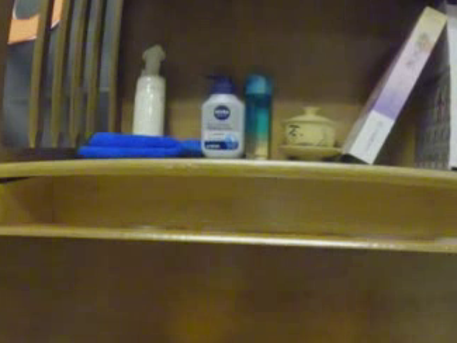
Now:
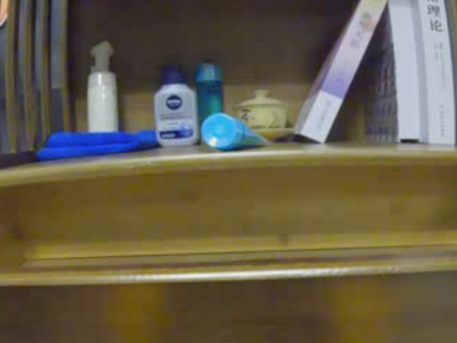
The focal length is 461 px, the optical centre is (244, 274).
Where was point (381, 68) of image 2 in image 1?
[436, 92]
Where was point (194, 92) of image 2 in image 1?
[243, 103]
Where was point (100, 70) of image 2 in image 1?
[150, 74]
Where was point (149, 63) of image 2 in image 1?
[200, 72]
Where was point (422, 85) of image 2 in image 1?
out of view
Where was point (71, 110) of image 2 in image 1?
[116, 113]
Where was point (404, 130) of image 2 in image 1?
[455, 157]
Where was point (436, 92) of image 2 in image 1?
out of view
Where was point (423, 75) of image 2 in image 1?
out of view
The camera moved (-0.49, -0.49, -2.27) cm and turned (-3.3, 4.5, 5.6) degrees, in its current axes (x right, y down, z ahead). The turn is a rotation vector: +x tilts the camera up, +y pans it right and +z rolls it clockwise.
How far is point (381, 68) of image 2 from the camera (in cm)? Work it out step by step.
Same point in image 1: (436, 92)
Lens distortion: too large to triangulate
Depth by eye ≈ 54.5 cm
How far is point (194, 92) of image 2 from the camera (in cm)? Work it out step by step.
Same point in image 1: (243, 103)
Lens distortion: too large to triangulate
Depth by eye ≈ 63.9 cm
